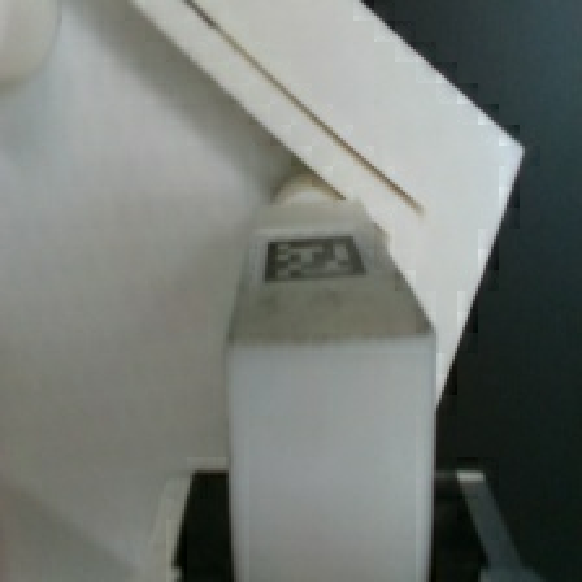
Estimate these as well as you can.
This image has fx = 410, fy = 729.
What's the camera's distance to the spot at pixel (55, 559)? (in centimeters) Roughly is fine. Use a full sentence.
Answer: From where the picture was taken, the spot at pixel (55, 559) is about 18 cm away.
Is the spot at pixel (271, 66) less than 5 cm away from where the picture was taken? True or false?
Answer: false
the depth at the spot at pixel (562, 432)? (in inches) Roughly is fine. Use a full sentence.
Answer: The z-distance from the camera to the spot at pixel (562, 432) is 6 in.
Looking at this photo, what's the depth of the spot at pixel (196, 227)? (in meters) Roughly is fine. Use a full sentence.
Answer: Along the camera's viewing axis, the spot at pixel (196, 227) is 0.15 m out.
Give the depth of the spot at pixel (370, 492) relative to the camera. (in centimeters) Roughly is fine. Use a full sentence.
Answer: From where the picture was taken, the spot at pixel (370, 492) is about 6 cm away.
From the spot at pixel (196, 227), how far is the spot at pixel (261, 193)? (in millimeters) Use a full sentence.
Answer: The spot at pixel (261, 193) lies at a distance from the spot at pixel (196, 227) of about 26 mm.
